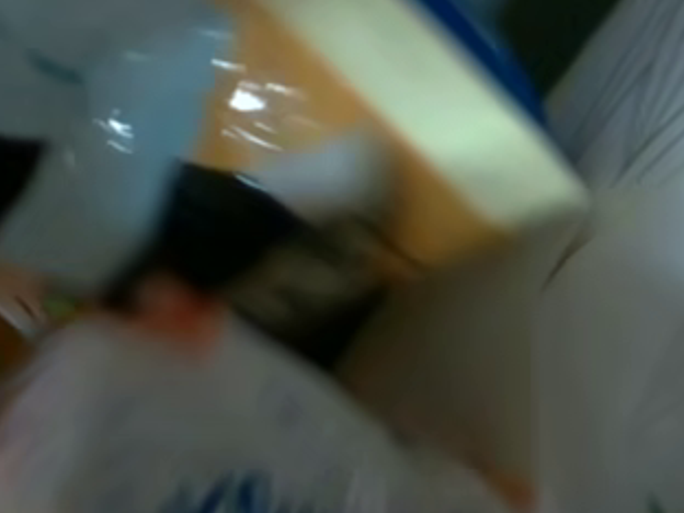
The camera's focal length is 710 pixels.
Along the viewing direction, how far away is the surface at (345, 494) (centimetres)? 7.0 centimetres
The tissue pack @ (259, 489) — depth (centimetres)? 6.7 centimetres
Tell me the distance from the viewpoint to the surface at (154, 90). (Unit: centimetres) 6.6 centimetres
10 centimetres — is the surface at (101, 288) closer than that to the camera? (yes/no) Yes
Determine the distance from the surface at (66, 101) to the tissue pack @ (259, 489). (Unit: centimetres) 4.1 centimetres
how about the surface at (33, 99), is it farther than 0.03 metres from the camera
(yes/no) Yes
